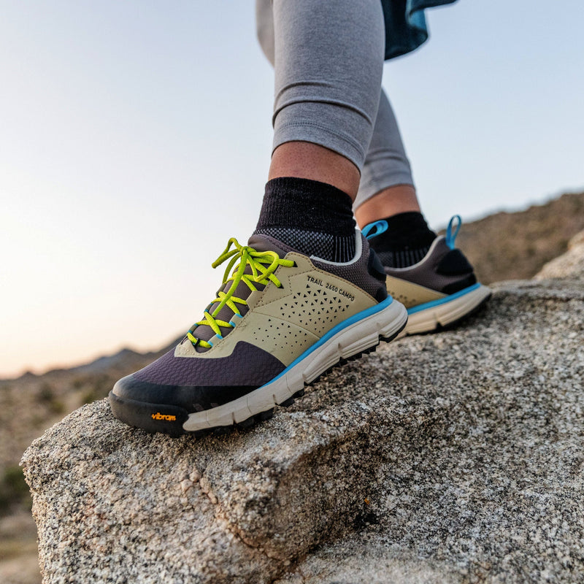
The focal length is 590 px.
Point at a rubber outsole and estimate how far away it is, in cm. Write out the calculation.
Pixel: (182, 416)
Opposite edges: (125, 423), (403, 328)
Size in pixels = √((403 − 125)² + (423 − 328)²) = 294 px
Real size ≈ 23.5 cm
Distance from the camera = focal length × real size ÷ size in pixels = 590 × 23.5 ÷ 294 = 47.2 cm
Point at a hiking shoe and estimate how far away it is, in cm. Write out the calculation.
Pixel: (263, 338)
Opposite edges: (120, 419), (381, 268)
Size in pixels = √((381 − 120)² + (419 − 268)²) = 302 px
Real size ≈ 26.2 cm
Distance from the camera = focal length × real size ÷ size in pixels = 590 × 26.2 ÷ 302 = 51.2 cm
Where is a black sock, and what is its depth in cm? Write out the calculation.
Pixel: (309, 217)
Opposite edges: (264, 195), (354, 241)
Size in pixels = √((354 − 264)² + (241 − 195)²) = 101 px
Real size ≈ 9.1 cm
Distance from the camera = focal length × real size ÷ size in pixels = 590 × 9.1 ÷ 101 = 53.2 cm
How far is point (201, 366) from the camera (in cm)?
48.5
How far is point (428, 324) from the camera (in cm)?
71.8
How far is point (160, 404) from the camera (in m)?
0.465
